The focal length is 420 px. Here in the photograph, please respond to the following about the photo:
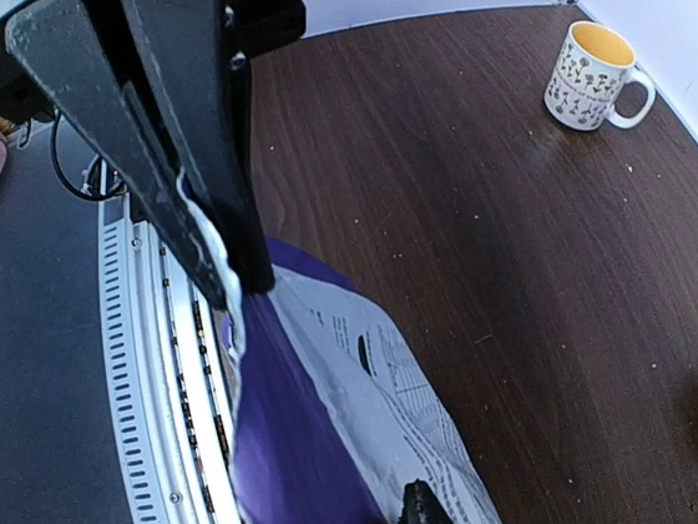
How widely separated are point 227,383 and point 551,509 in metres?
0.32

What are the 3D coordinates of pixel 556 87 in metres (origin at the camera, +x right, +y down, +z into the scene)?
(0.257, -0.218, 0.454)

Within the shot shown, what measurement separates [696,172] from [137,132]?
25.93 inches

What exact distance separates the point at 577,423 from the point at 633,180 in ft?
1.03

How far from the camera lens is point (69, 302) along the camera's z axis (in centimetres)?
41.2

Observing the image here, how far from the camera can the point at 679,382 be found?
1.116 feet

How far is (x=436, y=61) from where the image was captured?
0.54 metres

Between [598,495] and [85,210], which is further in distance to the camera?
[85,210]

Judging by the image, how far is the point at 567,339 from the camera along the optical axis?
37.0 cm

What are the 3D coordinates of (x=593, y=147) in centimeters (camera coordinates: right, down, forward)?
(31.3, -14.8, 46.7)

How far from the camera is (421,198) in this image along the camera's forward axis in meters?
0.44

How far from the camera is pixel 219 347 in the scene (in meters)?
0.39

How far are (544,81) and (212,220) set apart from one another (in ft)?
1.92

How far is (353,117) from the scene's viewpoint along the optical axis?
49.7 centimetres

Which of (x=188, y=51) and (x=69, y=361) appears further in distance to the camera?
(x=69, y=361)

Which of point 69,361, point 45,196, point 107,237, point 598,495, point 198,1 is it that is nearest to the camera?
point 198,1

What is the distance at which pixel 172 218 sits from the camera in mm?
78

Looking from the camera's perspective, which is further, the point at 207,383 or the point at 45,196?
the point at 45,196

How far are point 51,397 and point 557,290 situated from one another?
550 millimetres

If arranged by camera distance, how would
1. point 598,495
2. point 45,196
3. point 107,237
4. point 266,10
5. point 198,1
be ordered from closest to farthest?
point 198,1, point 266,10, point 598,495, point 107,237, point 45,196

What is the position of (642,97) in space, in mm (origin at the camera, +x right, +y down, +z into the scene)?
(449, -255, 508)

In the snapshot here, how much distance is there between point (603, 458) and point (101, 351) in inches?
20.28

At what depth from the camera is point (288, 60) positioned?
55.3 cm
